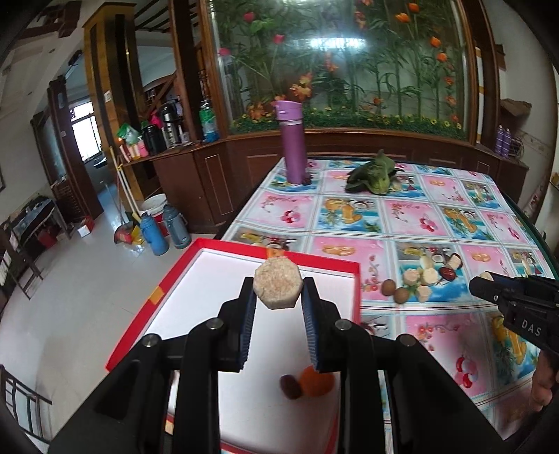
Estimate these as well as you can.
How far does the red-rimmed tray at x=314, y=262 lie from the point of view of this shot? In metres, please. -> 0.299
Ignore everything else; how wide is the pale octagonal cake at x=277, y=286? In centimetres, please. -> 2.5
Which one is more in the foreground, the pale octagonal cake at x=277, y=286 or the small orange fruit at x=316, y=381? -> pale octagonal cake
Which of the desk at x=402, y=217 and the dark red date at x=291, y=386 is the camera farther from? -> desk
